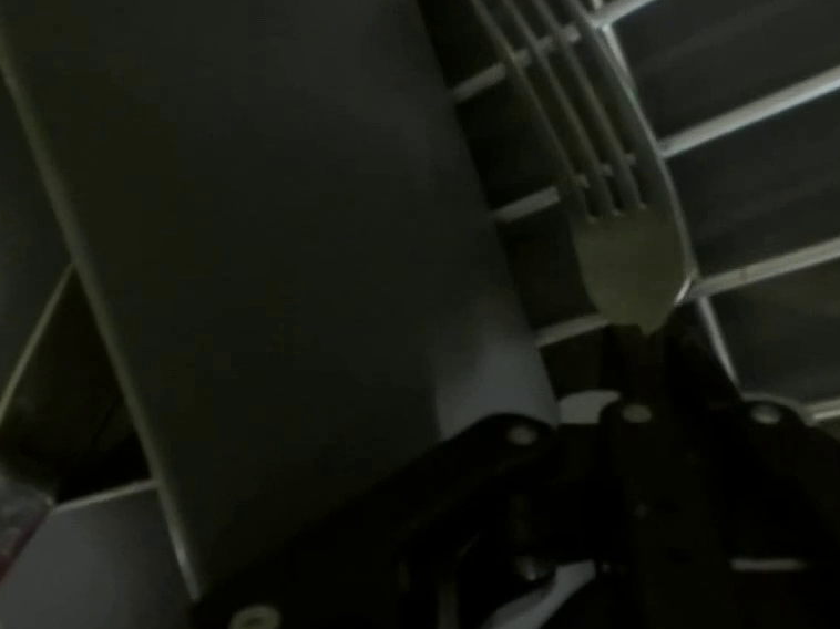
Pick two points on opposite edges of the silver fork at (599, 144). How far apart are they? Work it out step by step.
Actual size ≈ 2.3 cm
Edges: (552, 163), (647, 125)
Size in pixels = √((647 - 552)² + (163 - 125)²) = 102 px
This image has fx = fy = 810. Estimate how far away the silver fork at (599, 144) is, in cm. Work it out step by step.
Depth = focal length · actual size / size in pixels = 810 · 2.3 / 102 = 18.3 cm
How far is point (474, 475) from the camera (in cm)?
11.0
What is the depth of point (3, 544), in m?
0.122
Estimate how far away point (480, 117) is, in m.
0.195
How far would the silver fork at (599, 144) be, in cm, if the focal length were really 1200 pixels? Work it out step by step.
Depth = focal length · actual size / size in pixels = 1200 · 2.3 / 102 = 27.1 cm
